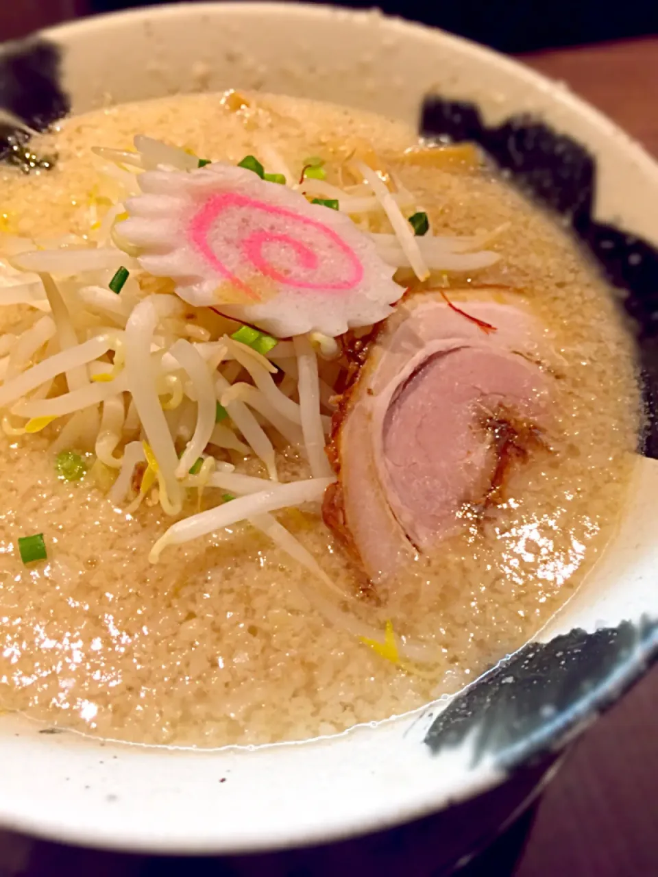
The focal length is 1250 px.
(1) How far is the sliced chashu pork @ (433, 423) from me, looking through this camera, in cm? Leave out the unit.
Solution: 26.7
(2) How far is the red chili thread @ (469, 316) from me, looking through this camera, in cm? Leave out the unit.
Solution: 27.9
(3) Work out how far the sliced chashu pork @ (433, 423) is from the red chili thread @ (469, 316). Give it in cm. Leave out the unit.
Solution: 2.9
